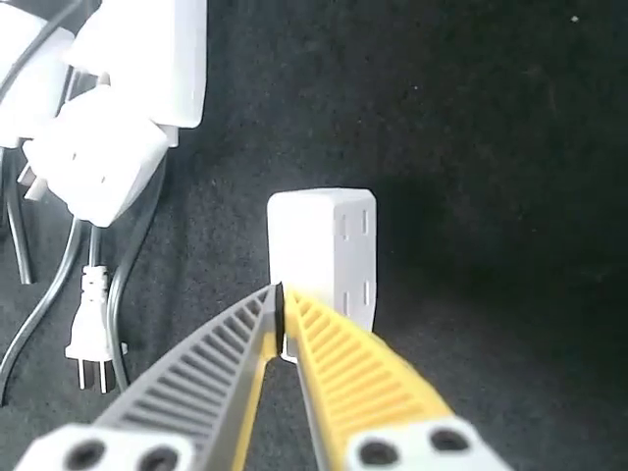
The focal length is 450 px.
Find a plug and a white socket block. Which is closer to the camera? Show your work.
Plug: pixel (90, 348), depth ≈ 18.4 cm
White socket block: pixel (321, 228), depth ≈ 12.0 cm
Depths: 12.0 < 18.4
Answer: white socket block
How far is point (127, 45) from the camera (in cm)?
15.3
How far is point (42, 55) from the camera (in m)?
0.185
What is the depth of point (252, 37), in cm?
15.9
